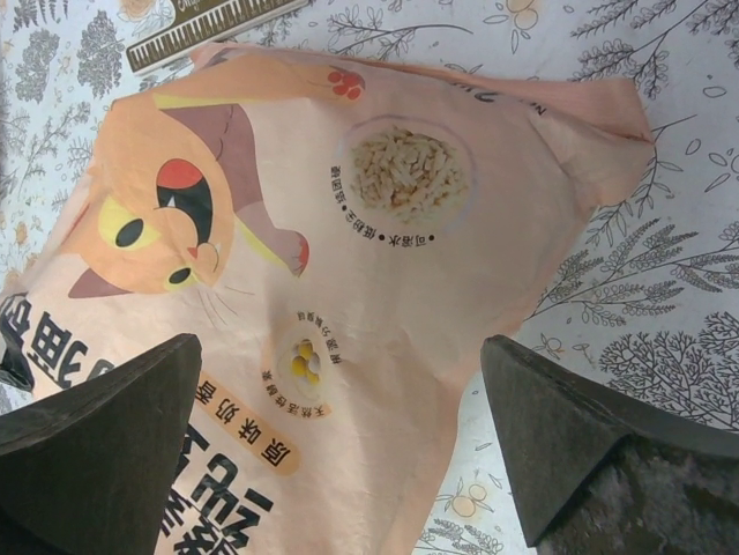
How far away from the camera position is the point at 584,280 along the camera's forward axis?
8.52 inches

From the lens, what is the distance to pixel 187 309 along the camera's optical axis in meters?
0.18

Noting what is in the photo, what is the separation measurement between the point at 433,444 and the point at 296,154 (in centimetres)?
11.2

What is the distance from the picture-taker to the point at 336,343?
0.543 feet

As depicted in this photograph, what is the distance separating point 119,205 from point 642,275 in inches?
8.15

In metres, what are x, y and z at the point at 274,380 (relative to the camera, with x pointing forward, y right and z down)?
(0.171, -0.033, 0.036)

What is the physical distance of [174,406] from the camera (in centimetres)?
12.5

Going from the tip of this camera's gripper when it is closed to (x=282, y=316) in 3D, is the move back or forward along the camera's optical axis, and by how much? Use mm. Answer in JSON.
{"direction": "forward", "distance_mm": 22}

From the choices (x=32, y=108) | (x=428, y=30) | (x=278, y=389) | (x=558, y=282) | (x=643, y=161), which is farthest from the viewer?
(x=32, y=108)

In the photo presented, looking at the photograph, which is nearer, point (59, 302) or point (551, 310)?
point (59, 302)

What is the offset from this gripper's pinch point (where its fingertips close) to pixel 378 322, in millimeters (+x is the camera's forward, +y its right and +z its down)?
(19, 11, -5)

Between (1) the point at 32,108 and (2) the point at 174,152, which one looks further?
(1) the point at 32,108

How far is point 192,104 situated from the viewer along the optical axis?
0.592 feet

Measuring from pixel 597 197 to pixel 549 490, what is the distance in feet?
0.43

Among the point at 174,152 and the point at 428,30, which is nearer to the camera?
the point at 174,152

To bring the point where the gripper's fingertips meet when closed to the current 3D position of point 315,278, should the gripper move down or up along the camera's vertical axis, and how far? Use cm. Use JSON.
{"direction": "up", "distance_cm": 2.0}

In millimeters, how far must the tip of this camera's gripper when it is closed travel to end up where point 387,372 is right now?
27

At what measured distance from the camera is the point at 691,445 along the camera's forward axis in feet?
0.23

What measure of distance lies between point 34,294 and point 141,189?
64 millimetres

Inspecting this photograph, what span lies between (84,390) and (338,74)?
13.8 centimetres

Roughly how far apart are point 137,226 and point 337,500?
12.1cm

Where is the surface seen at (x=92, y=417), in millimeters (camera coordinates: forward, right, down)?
(84, -48, 24)

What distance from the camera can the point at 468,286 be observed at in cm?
17.4

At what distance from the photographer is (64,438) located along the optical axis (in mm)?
75

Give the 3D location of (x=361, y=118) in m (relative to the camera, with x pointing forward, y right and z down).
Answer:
(0.170, -0.003, -0.054)

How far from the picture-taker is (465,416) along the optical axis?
24.4cm

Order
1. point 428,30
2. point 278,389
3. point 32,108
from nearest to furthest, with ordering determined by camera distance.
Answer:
point 278,389 < point 428,30 < point 32,108
